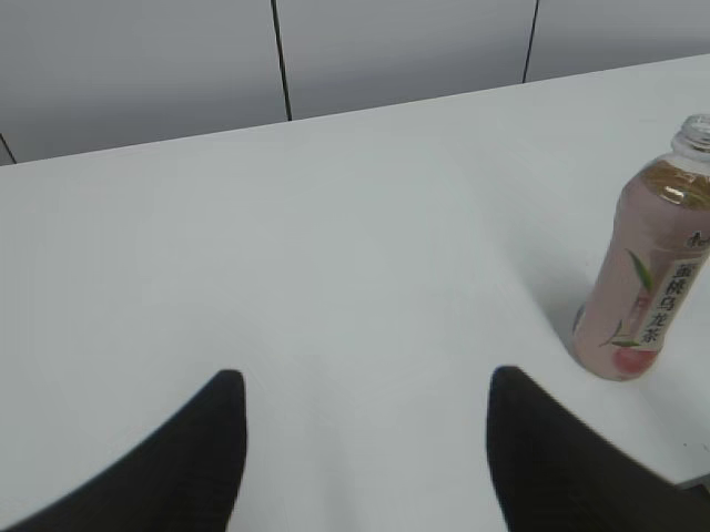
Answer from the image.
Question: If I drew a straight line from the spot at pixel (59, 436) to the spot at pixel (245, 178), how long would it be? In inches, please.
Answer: ~13.2 inches

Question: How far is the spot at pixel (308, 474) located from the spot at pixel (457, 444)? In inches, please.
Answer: ~4.2 inches

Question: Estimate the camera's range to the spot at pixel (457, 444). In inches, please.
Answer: ~15.2 inches

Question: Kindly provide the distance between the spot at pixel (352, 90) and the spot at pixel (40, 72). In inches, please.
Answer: ~15.7 inches

